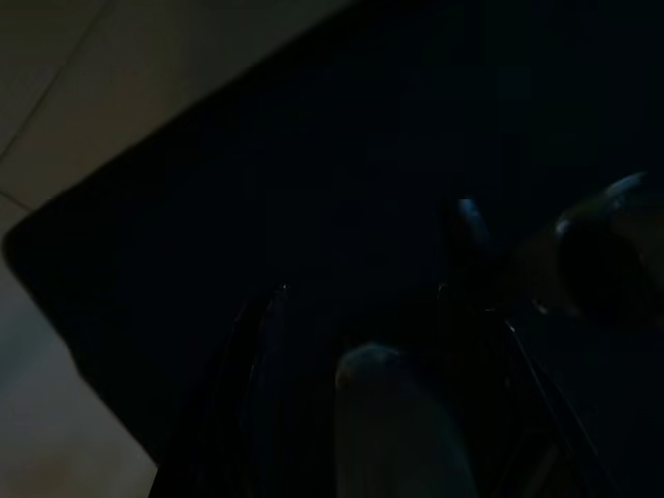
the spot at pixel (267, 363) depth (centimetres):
8.2
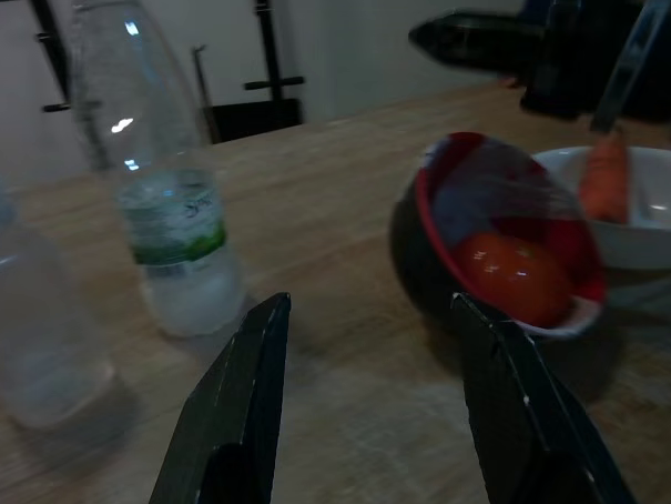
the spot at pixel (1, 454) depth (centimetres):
21.9
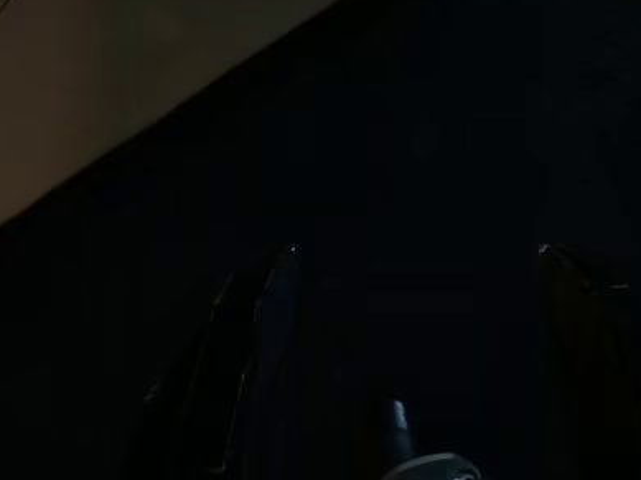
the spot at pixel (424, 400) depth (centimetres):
61.0
